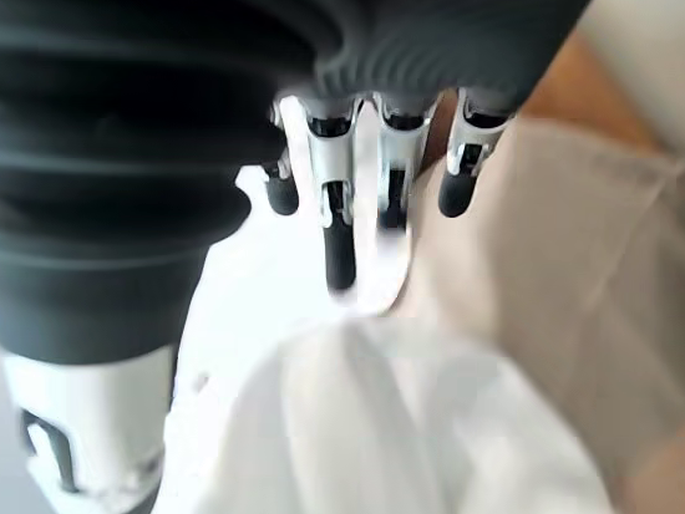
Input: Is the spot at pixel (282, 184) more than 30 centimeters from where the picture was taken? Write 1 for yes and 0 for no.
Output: 0
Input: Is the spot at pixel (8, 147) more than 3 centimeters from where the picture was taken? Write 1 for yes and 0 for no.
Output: 1
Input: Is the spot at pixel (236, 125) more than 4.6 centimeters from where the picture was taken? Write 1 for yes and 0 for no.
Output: 1
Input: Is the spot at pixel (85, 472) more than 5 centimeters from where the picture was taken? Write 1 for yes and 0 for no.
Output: 1
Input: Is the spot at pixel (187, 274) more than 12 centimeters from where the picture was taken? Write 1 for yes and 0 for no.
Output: 0
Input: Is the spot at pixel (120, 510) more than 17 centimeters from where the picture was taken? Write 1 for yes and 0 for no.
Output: 0
